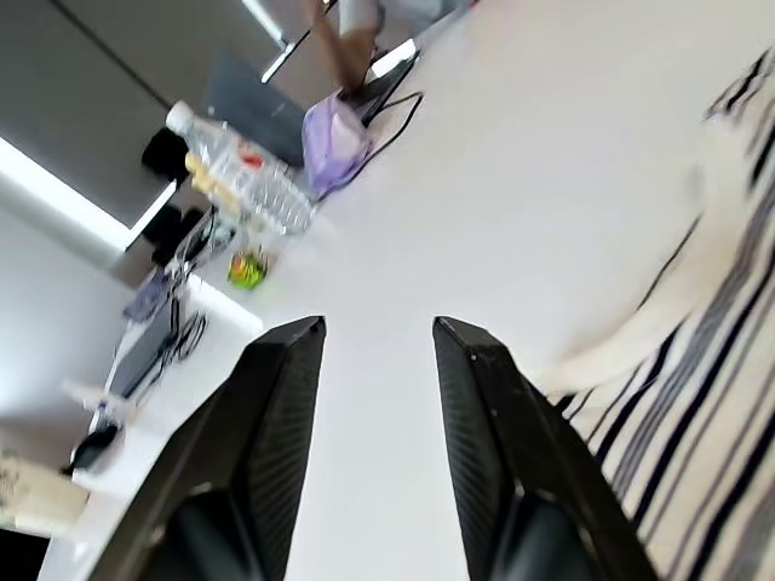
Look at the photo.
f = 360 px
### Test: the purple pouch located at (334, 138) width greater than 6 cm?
yes

